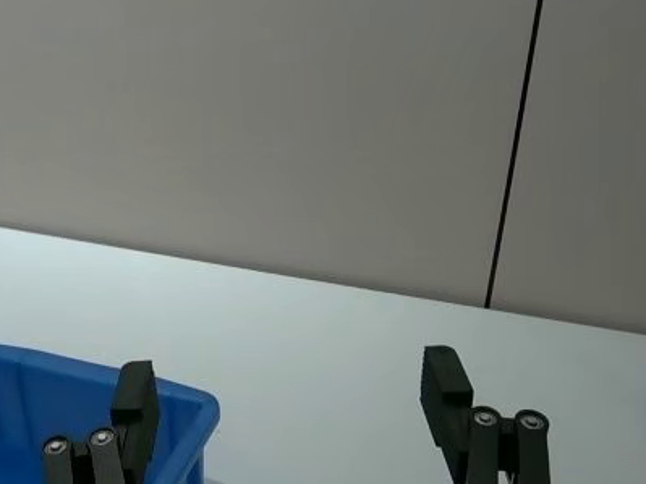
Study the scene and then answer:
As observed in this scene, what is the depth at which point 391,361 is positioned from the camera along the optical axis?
511mm

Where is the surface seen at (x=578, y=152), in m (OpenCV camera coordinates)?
(0.205, -0.072, 0.526)

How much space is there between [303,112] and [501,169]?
17.4 centimetres

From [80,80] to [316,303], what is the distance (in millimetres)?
309

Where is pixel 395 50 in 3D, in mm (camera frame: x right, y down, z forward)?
(59, -157, 521)

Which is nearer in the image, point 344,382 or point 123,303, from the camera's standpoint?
point 344,382

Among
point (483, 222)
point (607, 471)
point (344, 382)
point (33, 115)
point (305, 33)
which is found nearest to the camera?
point (607, 471)

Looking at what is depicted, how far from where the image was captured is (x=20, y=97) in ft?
2.00

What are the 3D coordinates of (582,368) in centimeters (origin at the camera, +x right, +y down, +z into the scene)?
(20.2, 9.8, 52.2)

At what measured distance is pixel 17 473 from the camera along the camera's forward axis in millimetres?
373

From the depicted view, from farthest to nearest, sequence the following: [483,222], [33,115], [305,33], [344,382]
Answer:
[33,115]
[483,222]
[305,33]
[344,382]

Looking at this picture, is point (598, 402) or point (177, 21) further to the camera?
point (177, 21)

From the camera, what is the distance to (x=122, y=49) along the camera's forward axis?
567 mm

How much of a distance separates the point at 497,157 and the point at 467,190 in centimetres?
3.8

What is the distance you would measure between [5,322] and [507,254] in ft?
1.43

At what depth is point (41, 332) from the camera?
0.51 meters

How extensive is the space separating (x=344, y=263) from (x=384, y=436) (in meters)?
0.21

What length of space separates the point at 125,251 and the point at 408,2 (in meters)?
0.36

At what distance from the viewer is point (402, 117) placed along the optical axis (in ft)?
1.78

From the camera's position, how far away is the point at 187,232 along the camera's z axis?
2.081ft

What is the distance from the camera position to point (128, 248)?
65.4 centimetres

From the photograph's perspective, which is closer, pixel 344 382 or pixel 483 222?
pixel 344 382

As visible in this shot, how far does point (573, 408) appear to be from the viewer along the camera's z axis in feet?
1.57
